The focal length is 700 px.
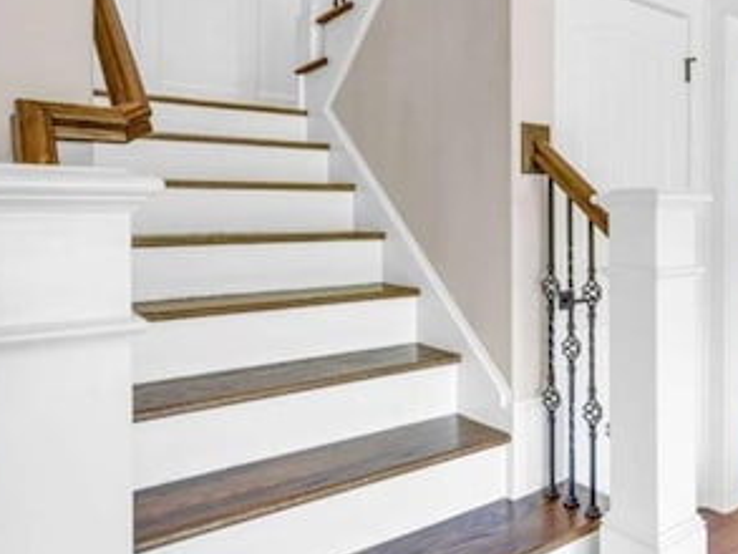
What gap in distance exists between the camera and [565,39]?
2.27m

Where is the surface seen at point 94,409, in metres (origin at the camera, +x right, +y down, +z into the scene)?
(-0.38, 0.19, 1.17)

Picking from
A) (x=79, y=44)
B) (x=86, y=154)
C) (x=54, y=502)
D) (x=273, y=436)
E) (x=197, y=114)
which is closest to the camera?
(x=54, y=502)

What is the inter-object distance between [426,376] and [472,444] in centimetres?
28

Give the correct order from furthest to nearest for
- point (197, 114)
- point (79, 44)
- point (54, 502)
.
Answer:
point (197, 114), point (79, 44), point (54, 502)

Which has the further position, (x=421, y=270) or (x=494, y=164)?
(x=421, y=270)

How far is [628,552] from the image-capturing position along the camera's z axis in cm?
164

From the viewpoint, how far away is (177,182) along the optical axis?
251 cm

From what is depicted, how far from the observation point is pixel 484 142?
2019 mm

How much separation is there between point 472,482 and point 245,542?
599mm

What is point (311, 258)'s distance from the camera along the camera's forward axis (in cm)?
249

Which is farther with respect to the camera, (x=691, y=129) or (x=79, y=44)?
(x=691, y=129)

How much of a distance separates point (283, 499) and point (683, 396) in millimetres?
945

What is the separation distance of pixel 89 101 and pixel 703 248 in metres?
2.18

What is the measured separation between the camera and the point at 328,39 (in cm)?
302

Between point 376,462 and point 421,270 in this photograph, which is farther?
point 421,270

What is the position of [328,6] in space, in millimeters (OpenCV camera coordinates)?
(-159, -1203, 3136)

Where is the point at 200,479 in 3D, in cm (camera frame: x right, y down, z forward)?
(-37, 47, 186)

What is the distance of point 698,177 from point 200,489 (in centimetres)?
209

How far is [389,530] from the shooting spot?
1837mm

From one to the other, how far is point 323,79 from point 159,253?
3.76ft

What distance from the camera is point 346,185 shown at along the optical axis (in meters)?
2.83

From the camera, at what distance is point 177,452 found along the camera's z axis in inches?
72.8
